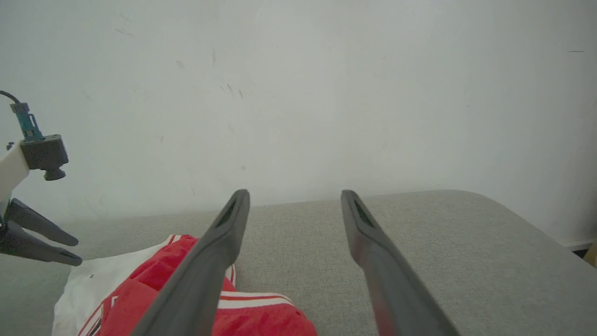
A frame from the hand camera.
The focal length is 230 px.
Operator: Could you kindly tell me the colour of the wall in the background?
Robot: The wall in the background is white.
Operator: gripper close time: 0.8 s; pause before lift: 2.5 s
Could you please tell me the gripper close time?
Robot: The gripper close time is 0.8 s.
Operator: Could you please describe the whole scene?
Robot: A crumpled red and white garment lies on a grey tabletop in front of a scuffed white wall. Two dark gripper fingers reach in from the bottom of the view. At the left edge, part of another robot arm is visible, with dark gripper fingers and a small camera mounted on it.
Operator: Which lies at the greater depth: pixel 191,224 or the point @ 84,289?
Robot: Pixel 191,224.
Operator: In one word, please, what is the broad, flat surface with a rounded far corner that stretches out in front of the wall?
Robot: Table
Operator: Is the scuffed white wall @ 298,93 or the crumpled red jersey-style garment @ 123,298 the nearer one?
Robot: The crumpled red jersey-style garment.
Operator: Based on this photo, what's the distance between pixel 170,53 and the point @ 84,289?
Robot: Approximately 37.3 centimetres.
